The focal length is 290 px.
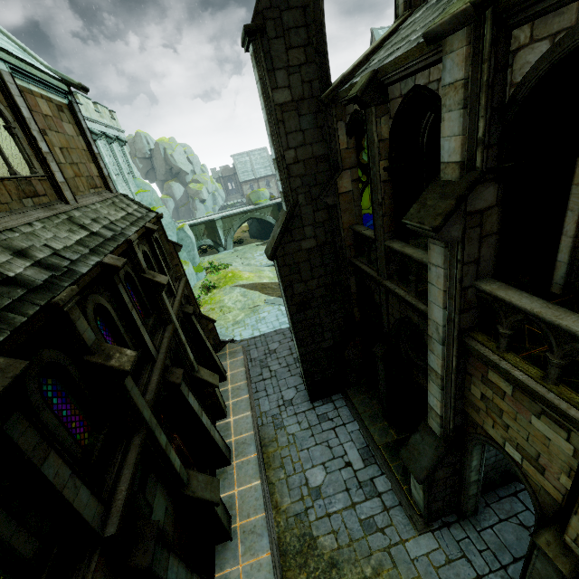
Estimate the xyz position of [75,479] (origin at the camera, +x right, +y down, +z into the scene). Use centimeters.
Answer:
(-346, 308, 469)

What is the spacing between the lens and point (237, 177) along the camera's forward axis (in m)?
71.1

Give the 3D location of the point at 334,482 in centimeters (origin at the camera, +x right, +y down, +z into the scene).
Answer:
(162, 698, 1047)

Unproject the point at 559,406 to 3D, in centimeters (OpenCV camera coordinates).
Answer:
(401, 174, 430)

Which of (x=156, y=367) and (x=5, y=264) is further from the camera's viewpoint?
(x=156, y=367)

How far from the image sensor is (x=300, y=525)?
9.51 metres

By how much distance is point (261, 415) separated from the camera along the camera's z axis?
45.4ft

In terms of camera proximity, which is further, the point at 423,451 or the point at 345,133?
the point at 345,133

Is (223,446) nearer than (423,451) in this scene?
No

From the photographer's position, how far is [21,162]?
26.2 feet

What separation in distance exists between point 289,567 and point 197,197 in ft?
213

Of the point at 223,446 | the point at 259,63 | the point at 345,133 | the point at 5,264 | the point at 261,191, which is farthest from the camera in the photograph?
the point at 261,191

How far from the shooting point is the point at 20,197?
23.9 ft

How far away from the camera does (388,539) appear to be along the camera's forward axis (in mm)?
8703

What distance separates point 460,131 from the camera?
4562 millimetres

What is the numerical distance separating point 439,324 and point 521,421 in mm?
2166

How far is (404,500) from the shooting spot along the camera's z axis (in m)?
9.44

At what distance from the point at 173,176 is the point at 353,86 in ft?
218

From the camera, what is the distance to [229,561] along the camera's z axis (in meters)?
8.80

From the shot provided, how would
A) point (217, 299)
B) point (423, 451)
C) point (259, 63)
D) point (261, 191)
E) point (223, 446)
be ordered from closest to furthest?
1. point (423, 451)
2. point (259, 63)
3. point (223, 446)
4. point (217, 299)
5. point (261, 191)

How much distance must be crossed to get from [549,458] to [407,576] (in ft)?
19.4

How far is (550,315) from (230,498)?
440 inches

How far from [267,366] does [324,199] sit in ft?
34.7
